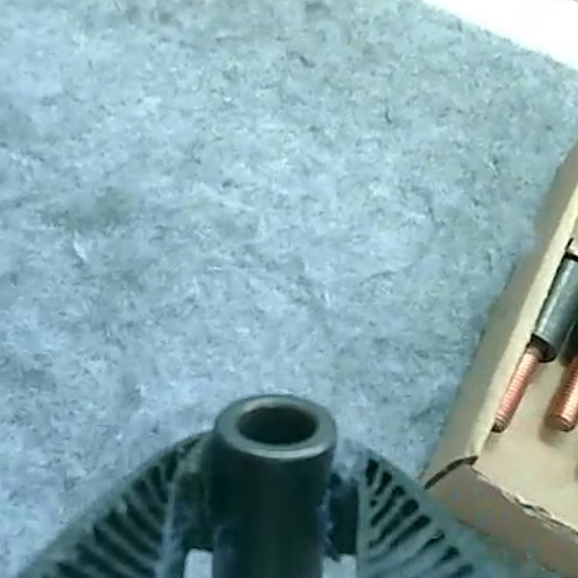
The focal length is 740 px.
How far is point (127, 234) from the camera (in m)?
0.259
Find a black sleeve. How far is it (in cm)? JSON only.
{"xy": [264, 554], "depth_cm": 11.7}
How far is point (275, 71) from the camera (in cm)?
30.0
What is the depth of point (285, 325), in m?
0.252
